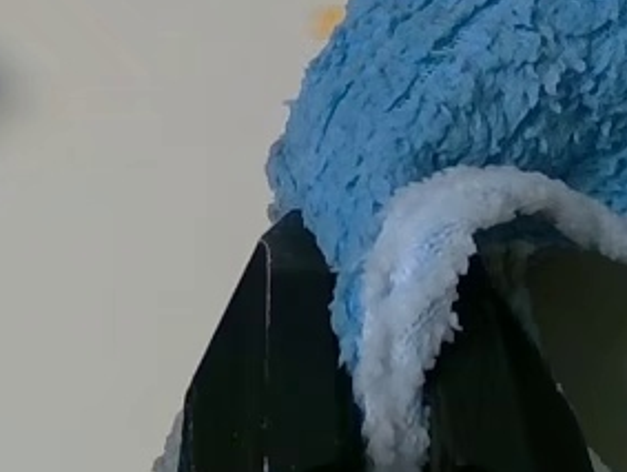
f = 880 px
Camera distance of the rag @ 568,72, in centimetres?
10.4

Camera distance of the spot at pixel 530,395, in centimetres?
8.5

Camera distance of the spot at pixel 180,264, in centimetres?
16.6

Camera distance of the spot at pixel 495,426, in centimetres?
8.1

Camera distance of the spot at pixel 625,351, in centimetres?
12.9

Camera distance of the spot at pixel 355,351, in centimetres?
9.1

